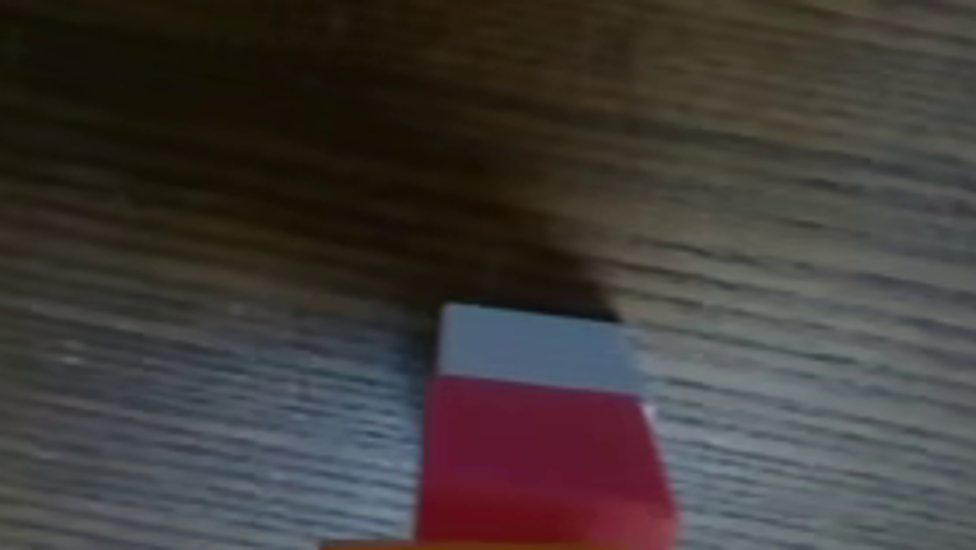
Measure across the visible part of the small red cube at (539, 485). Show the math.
True size ~ 2.5 cm
Edges: (424, 472), (674, 502)
Apparent size = sqrt((674 - 424)**2 + (502 - 472)**2) = 252 px
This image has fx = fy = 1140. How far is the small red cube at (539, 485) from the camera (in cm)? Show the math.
Depth = focal length * true size / apparent size = 1140 * 2.5 / 252 = 11.3 cm
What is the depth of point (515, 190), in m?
0.155
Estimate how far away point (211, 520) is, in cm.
17.1
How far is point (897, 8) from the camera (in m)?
0.148
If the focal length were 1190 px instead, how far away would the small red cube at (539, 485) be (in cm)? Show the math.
Depth = focal length * true size / apparent size = 1190 * 2.5 / 252 = 11.8 cm
